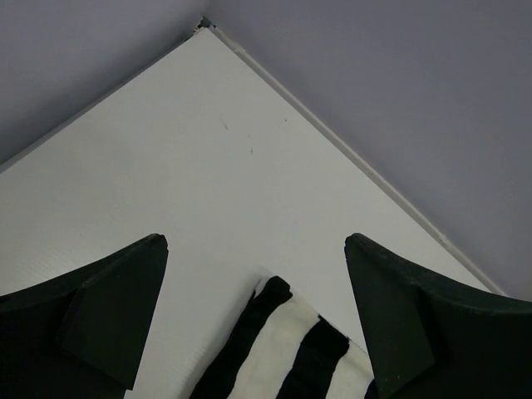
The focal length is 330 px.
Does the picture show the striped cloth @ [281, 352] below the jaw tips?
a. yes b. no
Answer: a.
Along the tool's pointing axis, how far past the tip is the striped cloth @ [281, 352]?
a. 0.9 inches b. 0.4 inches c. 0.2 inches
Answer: a.
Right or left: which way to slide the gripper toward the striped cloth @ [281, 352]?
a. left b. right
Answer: b.
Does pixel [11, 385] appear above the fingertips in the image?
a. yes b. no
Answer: b.
